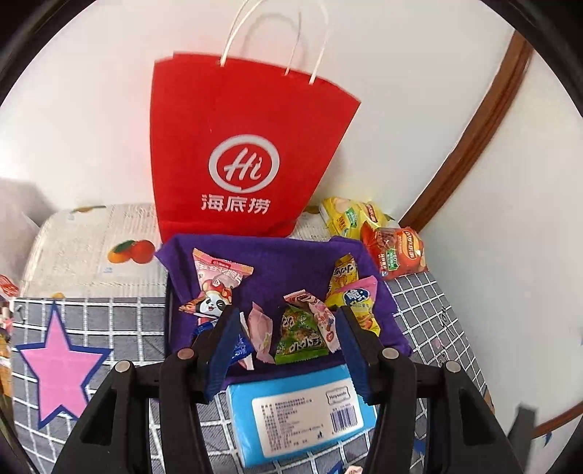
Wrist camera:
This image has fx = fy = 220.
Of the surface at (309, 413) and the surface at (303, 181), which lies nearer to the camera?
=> the surface at (309, 413)
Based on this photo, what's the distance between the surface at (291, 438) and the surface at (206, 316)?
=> about 6.6 inches
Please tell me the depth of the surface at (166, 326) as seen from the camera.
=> about 8.6 inches
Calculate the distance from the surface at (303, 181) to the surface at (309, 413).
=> about 11.0 inches
